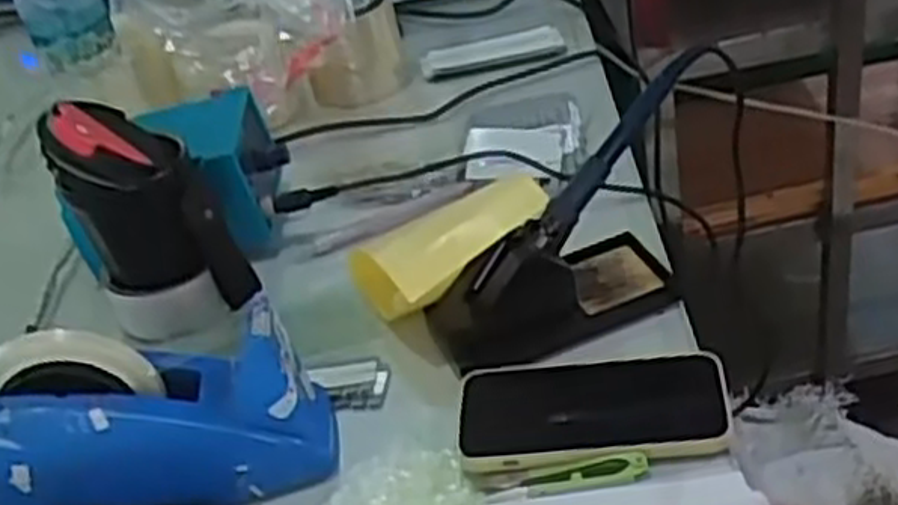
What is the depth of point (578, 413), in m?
0.647
